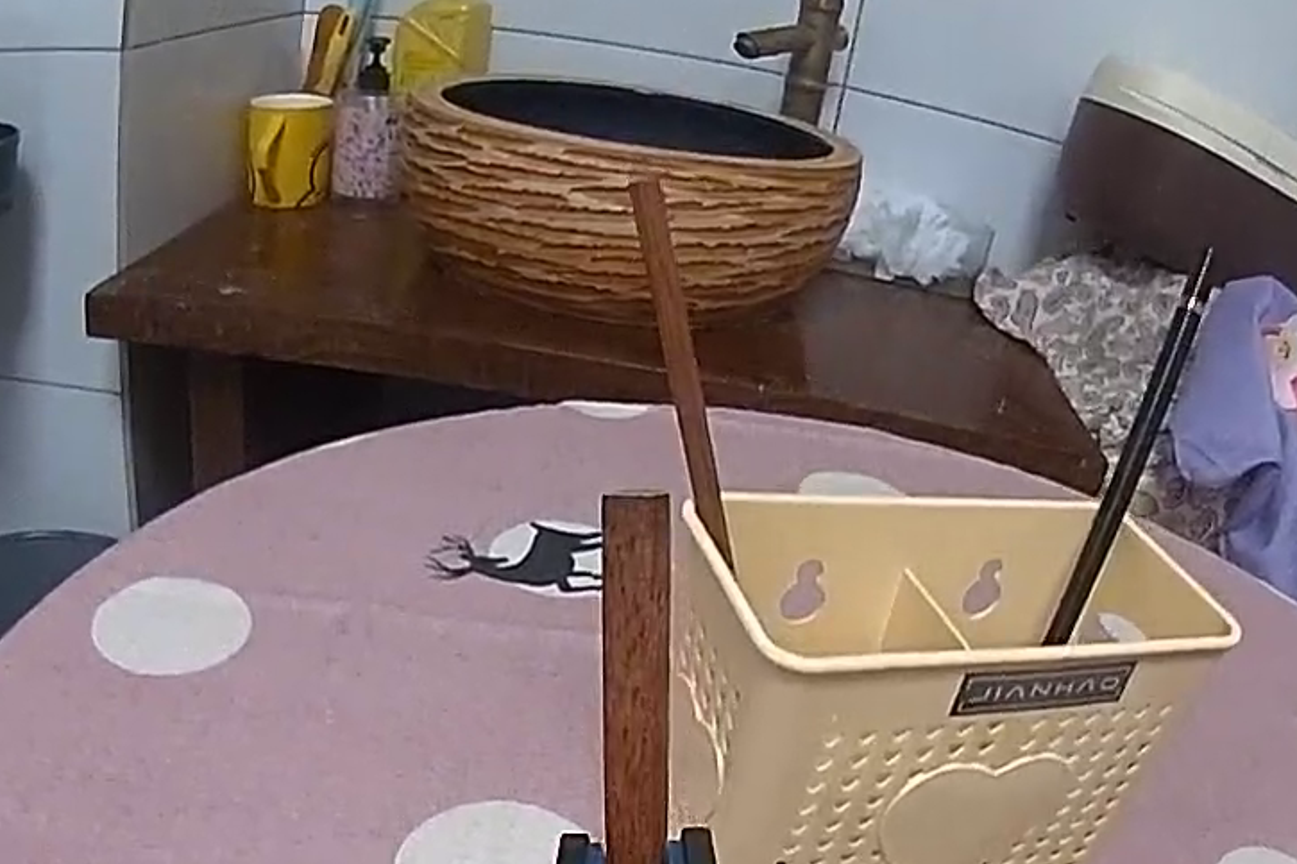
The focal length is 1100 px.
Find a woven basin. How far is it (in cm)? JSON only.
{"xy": [519, 172], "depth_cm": 73.1}
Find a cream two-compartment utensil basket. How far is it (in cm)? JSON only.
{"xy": [897, 770], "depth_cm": 24.9}
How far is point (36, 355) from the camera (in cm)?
84.5
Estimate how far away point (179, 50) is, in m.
0.80
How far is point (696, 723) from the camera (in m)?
0.27
